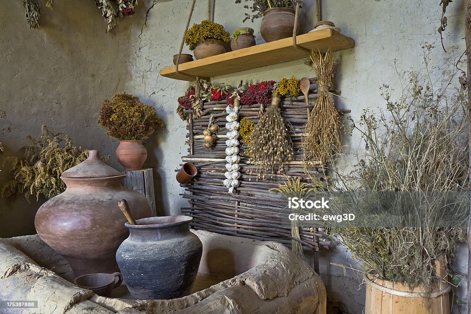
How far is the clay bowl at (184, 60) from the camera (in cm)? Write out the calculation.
Edge pixels: (172, 60), (192, 56)
True size ≈ 18.0 cm
Size in the image = √((192 − 172)² + (60 − 56)²) = 20 px
Focal length ≈ 340 px
Depth = focal length × true size / size in the image = 340 × 18.0 / 20 = 306.0 cm
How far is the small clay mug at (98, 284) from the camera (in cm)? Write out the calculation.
Edge pixels: (74, 282), (122, 280)
True size ≈ 28.2 cm
Size in the image = √((122 − 74)² + (282 − 280)²) = 48 px
Depth = focal length × true size / size in the image = 340 × 28.2 / 48 = 199.8 cm
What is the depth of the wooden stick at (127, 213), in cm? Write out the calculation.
Edge pixels: (120, 199), (133, 224)
True size ≈ 14.5 cm
Size in the image = √((133 − 120)² + (224 − 199)²) = 28 px
Depth = focal length × true size / size in the image = 340 × 14.5 / 28 = 176.1 cm
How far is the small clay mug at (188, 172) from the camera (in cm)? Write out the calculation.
Edge pixels: (193, 164), (179, 183)
True size ≈ 21.0 cm
Size in the image = √((193 − 179)² + (183 − 164)²) = 24 px
Depth = focal length × true size / size in the image = 340 × 21.0 / 24 = 297.5 cm
